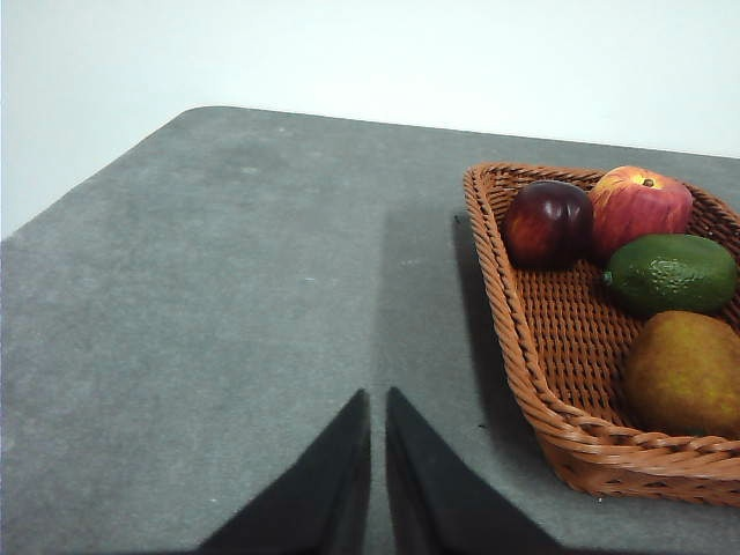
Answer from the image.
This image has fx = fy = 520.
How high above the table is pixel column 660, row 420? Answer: It's 2.9 cm up.
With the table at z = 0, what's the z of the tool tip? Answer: The drop is 11.9 cm.
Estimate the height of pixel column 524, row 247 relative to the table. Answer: Its height is 3.4 cm.
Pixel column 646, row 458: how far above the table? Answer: It's 5.7 cm up.
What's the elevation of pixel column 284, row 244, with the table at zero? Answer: It's 0.0 cm up.
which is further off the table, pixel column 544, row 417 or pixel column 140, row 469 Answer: It's pixel column 544, row 417.
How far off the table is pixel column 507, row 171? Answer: Its height is 5.9 cm.
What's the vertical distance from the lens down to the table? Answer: The camera is at 21.0 cm.
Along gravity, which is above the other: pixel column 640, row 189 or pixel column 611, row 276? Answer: It's pixel column 640, row 189.
